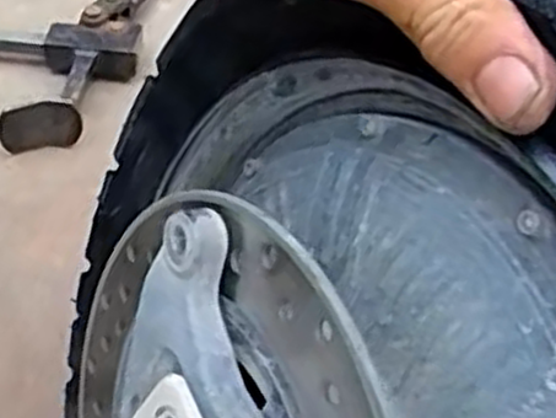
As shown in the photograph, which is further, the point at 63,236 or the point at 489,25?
the point at 63,236

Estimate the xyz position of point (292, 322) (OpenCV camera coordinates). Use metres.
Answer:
(0.004, 0.030, 0.252)

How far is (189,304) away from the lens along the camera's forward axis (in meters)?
0.268

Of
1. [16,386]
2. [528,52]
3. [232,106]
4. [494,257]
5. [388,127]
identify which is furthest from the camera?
[16,386]

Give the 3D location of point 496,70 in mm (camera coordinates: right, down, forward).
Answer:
(52, -34, 234)

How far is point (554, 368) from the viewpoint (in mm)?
246

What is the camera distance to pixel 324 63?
30.9 cm

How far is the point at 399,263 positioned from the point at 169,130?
147mm

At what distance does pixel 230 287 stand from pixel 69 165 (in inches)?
18.45

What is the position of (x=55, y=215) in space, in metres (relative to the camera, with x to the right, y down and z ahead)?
(-0.163, 0.006, 0.679)

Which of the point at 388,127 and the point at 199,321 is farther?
the point at 388,127

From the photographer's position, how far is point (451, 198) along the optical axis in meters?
0.276

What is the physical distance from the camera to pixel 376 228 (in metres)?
0.291

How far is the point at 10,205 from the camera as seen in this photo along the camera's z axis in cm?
69.2

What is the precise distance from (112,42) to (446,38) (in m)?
0.575

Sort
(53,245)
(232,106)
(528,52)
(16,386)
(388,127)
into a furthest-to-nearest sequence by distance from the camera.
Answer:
(53,245) > (16,386) > (232,106) > (388,127) > (528,52)

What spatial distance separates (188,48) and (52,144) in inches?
14.51

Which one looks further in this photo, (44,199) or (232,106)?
(44,199)

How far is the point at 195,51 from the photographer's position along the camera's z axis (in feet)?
1.225

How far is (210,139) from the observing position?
1.220 feet

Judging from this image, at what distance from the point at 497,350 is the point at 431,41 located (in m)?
0.082

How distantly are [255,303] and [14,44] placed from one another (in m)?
0.573

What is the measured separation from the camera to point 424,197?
28.0 cm
